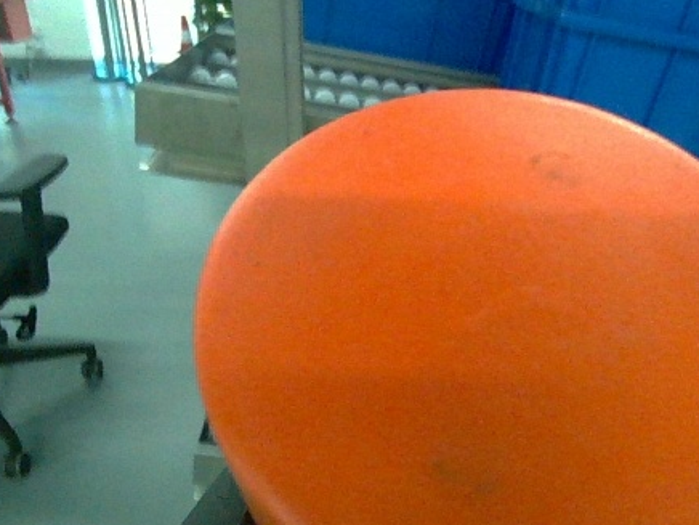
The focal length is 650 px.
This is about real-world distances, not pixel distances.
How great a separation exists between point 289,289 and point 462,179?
0.073ft

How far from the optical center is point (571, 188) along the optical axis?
0.224 ft

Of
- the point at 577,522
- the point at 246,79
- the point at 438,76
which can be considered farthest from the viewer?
the point at 438,76

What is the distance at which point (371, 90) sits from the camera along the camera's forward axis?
40.23 inches

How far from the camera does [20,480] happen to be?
1426 mm

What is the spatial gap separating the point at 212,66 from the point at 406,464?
40.73 inches

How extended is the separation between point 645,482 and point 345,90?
99.1 cm

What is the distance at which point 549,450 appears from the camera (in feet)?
0.18

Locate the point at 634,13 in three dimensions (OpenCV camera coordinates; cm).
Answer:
(32.5, -28.5, 74.2)

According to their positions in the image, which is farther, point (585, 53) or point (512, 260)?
point (585, 53)

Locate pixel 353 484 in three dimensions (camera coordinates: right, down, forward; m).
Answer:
(0.000, 0.019, 0.054)

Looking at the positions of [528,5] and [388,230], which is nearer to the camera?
[388,230]

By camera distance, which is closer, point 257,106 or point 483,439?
point 483,439

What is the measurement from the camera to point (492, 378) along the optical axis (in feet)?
0.19

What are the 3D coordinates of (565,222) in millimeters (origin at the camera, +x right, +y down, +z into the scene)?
(22, -4, 65)

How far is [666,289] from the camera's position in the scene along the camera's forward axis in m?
0.06

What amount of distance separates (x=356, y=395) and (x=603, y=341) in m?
0.02

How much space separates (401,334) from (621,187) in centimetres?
2.9

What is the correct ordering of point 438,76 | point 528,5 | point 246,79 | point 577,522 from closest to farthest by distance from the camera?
point 577,522 → point 246,79 → point 528,5 → point 438,76

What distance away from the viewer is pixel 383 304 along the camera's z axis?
62mm

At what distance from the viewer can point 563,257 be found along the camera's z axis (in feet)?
0.21

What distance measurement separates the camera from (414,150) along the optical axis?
7.3 cm

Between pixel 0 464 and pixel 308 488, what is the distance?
168.6cm
